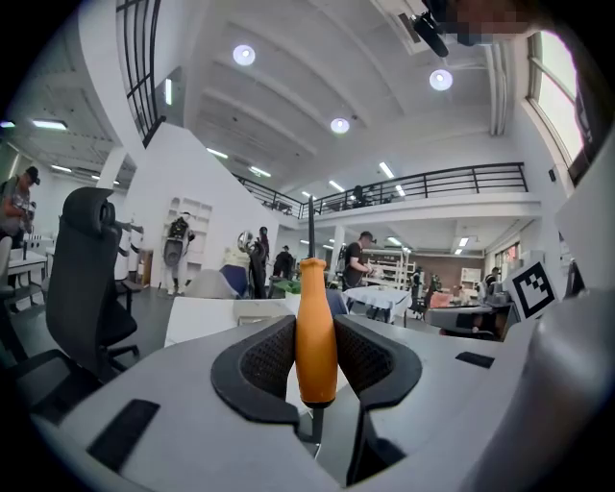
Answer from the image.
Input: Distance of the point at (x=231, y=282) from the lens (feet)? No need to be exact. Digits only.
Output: 5
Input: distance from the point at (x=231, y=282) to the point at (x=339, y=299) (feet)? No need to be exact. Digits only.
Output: 4
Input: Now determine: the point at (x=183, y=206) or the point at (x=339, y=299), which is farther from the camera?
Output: point at (x=183, y=206)
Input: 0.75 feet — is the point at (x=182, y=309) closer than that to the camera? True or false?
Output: false
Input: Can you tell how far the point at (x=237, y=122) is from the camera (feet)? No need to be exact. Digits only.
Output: 14
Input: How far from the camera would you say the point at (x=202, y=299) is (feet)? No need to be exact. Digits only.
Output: 2
